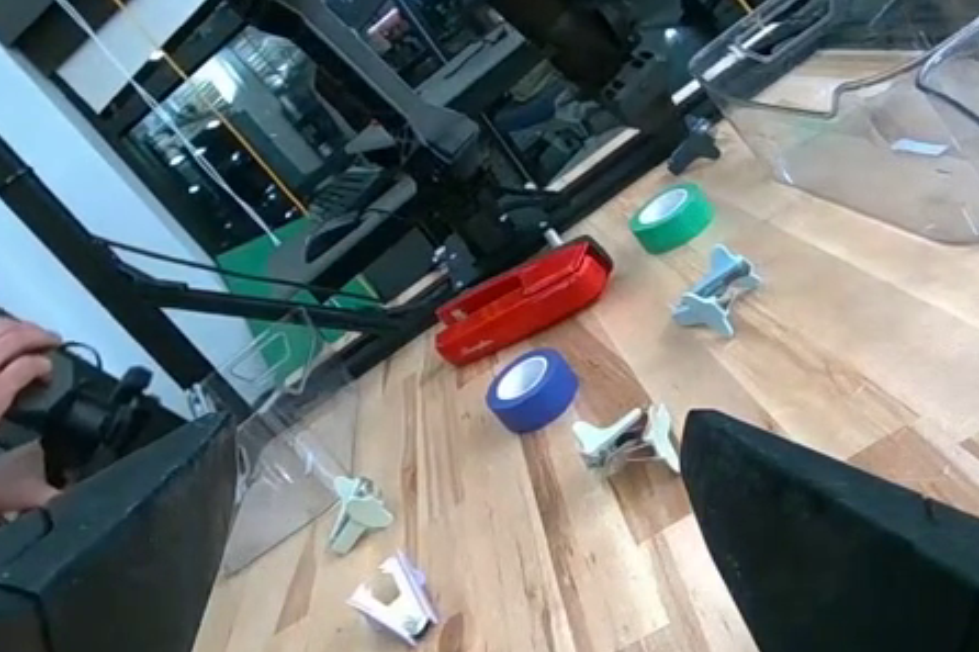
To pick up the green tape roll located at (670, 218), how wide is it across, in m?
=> That'd be about 0.057m.
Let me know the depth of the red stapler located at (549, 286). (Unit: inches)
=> About 22.9in from the camera.
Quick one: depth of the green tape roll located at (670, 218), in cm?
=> Estimated at 55.1cm.
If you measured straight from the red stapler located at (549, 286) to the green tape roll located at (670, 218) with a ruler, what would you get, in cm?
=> 10.6cm or so.
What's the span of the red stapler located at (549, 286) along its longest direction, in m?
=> Looks like 0.167m.
